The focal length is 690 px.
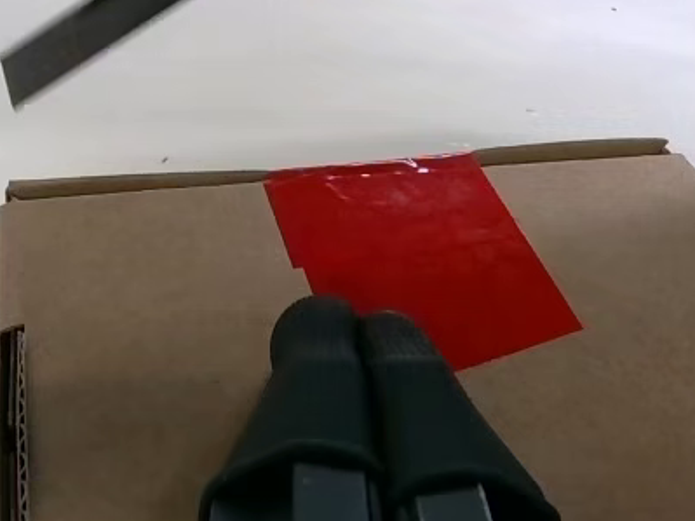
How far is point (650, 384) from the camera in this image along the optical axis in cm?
11.8

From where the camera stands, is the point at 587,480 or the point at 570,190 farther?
the point at 570,190

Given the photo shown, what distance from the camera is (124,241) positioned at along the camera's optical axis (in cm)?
11.9

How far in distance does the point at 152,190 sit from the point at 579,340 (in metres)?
0.082

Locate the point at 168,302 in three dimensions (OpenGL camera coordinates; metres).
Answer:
(-0.030, -0.007, -0.111)

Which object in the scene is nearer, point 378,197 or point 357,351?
point 357,351

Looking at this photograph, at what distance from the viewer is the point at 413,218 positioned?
13.6cm

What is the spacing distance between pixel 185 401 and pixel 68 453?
1.8 centimetres

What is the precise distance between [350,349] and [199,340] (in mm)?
29

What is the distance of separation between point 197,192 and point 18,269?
0.116 ft

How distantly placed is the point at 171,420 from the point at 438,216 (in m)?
0.068

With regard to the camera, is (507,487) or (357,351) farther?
(357,351)

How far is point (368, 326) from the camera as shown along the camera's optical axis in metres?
0.099

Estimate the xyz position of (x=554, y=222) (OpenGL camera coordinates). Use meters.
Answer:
(0.042, 0.008, -0.143)

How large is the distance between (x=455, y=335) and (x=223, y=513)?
0.210ft

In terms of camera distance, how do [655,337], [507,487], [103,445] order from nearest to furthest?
[507,487], [103,445], [655,337]

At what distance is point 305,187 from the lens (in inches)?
5.37

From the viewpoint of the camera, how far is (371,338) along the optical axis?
0.094 metres

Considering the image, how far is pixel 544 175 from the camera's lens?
0.499 feet

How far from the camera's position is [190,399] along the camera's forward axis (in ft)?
0.325

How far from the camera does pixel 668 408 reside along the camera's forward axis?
0.376ft

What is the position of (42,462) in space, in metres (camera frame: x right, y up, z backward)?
(-0.041, -0.028, -0.089)

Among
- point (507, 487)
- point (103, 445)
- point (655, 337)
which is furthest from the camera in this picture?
point (655, 337)
